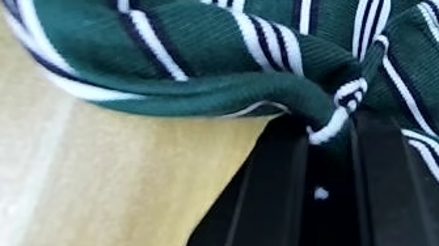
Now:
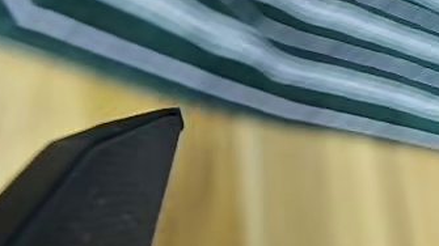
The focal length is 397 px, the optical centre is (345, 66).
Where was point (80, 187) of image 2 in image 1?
on the gripper
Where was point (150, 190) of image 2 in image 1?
on the gripper
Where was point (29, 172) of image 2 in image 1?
on the gripper
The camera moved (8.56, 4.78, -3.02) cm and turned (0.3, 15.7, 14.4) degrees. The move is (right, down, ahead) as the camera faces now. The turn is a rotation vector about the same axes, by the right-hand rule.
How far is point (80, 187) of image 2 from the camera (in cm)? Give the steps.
In image 1: it moves with the camera, so can't triangulate
Estimated depth ≈ 6.2 cm
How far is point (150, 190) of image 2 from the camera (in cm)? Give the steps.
In image 1: it moves with the camera, so can't triangulate
Estimated depth ≈ 8.5 cm
